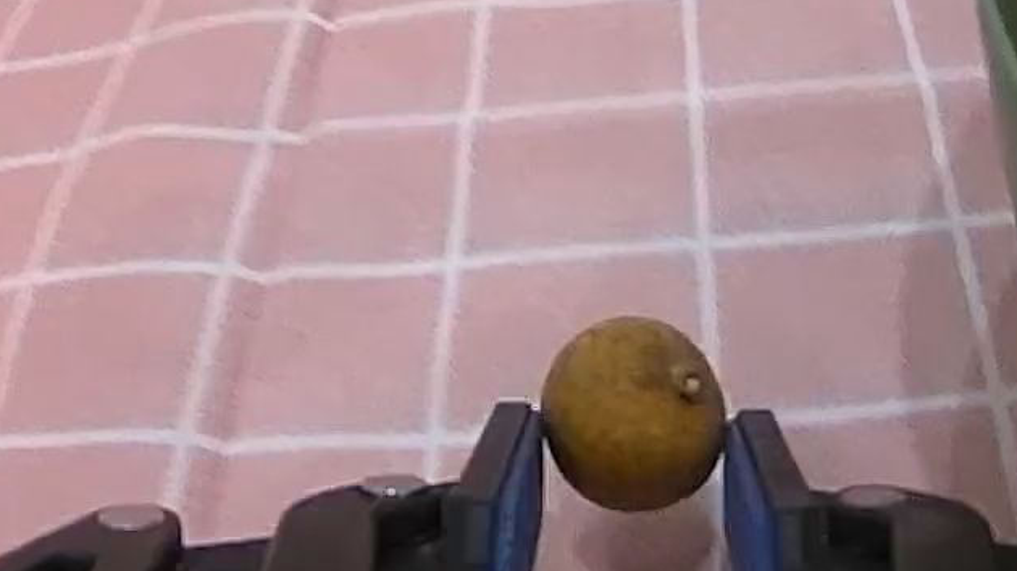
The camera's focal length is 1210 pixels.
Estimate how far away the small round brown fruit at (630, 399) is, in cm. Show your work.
True span ≈ 2.3 cm
Opposite edges: (611, 320), (658, 508)
Span in the image = √((658 − 611)² + (508 − 320)²) = 194 px
Distance from the camera = focal length × true span ÷ span in the image = 1210 × 2.3 ÷ 194 = 14.3 cm
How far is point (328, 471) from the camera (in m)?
0.194
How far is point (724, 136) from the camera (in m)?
0.240
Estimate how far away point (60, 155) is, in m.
0.259
